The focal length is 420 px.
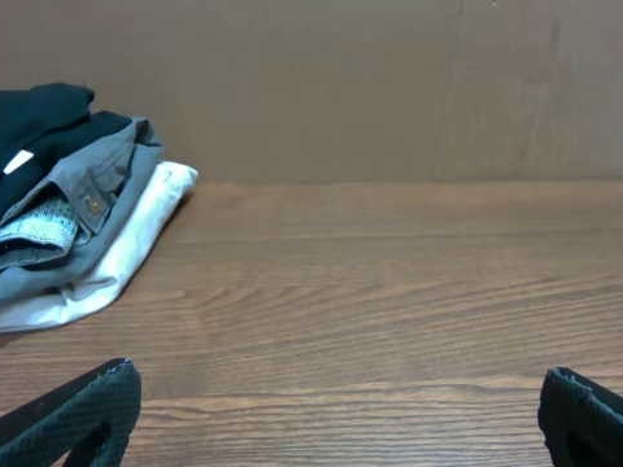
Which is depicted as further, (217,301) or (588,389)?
(217,301)

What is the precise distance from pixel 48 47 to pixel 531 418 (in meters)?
0.623

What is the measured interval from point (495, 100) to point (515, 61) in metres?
0.056

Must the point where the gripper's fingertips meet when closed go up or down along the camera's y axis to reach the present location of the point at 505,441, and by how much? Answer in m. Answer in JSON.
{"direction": "down", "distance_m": 0.101}

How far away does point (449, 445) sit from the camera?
260mm

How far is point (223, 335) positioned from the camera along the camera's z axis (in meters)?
0.350

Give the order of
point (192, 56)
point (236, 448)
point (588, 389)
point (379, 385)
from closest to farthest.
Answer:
point (588, 389)
point (236, 448)
point (379, 385)
point (192, 56)

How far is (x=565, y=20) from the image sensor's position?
0.530 metres

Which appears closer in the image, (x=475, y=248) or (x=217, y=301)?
(x=217, y=301)

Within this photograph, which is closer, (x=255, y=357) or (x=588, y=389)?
(x=588, y=389)

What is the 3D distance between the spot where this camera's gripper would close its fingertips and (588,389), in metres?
0.050

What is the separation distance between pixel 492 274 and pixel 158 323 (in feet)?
1.053

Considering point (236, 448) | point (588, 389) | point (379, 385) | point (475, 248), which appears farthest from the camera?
point (475, 248)

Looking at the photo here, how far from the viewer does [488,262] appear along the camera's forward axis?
441 millimetres

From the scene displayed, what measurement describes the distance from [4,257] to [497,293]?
416mm

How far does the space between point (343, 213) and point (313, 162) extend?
11.0 centimetres

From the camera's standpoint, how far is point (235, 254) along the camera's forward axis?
17.86 inches

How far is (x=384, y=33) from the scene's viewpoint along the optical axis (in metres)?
0.526

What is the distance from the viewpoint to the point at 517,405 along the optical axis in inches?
11.21

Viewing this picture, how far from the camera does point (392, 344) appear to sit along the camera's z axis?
0.339m

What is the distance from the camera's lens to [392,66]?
0.547m

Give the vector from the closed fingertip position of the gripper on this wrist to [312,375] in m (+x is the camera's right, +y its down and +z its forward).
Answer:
(-0.005, 0.071, 0.217)

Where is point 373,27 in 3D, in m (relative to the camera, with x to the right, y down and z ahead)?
(0.077, -0.257, 0.522)

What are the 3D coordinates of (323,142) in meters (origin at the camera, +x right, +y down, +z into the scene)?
(0.018, -0.128, 0.594)

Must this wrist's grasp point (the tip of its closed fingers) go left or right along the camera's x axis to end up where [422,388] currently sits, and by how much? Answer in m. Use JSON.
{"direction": "right", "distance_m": 0.074}

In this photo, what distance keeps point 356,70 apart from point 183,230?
0.297m

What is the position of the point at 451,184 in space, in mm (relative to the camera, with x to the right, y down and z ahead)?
(211, -73, 623)
